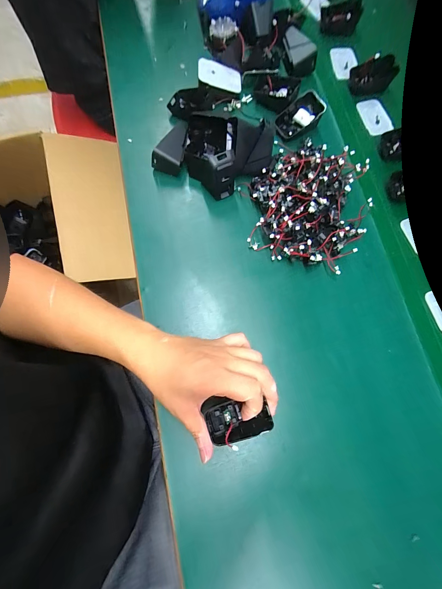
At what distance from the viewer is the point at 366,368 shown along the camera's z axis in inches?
14.43

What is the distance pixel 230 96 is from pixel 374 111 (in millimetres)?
237

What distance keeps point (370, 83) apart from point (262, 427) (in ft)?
1.823

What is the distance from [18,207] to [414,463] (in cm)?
94.3

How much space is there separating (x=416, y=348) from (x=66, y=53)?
770 mm

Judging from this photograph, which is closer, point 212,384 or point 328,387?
point 212,384

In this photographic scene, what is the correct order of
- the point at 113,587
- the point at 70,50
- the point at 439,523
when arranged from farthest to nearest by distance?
the point at 70,50 → the point at 113,587 → the point at 439,523

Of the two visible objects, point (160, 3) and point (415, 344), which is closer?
point (415, 344)

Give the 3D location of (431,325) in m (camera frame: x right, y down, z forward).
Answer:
(0.280, 0.041, 0.378)

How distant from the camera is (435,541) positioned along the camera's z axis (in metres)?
0.308

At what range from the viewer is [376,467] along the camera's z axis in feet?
1.129

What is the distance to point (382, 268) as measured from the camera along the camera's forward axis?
397mm

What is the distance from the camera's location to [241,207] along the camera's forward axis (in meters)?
0.411

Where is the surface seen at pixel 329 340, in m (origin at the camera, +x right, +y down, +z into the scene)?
(0.143, 0.061, 0.373)

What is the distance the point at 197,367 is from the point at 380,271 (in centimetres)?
28.9

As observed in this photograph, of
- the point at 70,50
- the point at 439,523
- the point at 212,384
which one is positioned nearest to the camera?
the point at 212,384

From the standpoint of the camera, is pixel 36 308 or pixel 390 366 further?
pixel 390 366

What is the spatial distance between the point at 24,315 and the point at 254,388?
25.6cm

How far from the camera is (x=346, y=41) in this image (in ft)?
1.611

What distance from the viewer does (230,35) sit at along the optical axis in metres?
0.470

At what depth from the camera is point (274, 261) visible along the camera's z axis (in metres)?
0.393

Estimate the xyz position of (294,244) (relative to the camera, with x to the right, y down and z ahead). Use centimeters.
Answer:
(9.9, -6.7, 38.0)

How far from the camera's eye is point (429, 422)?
347mm
